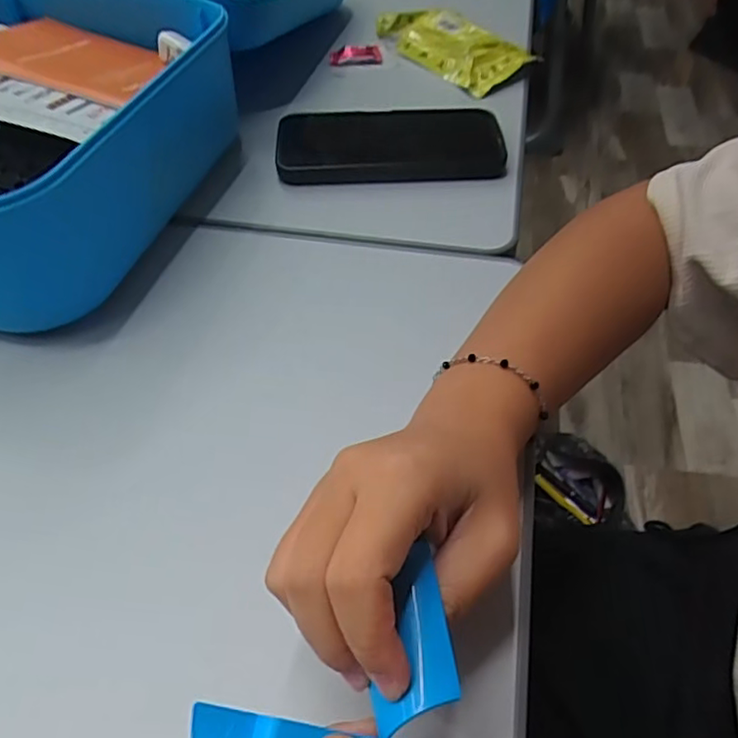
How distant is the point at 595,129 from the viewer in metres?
1.574

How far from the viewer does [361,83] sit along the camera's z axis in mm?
579

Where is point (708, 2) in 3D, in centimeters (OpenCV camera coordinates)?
(101.4, -109.4, 186.3)

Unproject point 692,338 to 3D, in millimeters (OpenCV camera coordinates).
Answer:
(190, -18, 356)

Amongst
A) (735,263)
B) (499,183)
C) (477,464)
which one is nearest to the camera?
(477,464)

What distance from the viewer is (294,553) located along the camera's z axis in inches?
7.47

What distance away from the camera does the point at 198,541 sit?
1.744 feet

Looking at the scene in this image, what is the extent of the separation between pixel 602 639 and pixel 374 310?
0.283m

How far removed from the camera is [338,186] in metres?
0.459

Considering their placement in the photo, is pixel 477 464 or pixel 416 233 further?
pixel 416 233

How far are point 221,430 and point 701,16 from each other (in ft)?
6.795

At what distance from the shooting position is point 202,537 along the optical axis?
0.530m

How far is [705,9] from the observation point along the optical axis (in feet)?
6.121

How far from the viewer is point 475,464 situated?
0.217m

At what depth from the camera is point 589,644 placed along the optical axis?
0.416m

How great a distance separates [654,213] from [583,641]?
0.289 m

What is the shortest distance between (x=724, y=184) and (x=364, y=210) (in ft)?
0.781

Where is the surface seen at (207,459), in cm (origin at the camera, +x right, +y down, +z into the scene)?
(-13.6, 7.7, 51.0)

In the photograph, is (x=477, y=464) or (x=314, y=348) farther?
(x=314, y=348)

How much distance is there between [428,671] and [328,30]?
618 millimetres

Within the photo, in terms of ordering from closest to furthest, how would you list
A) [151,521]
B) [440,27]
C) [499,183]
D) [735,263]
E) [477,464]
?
[477,464] < [735,263] < [499,183] < [151,521] < [440,27]

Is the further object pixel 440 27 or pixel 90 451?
pixel 440 27

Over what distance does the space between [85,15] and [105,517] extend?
0.407m
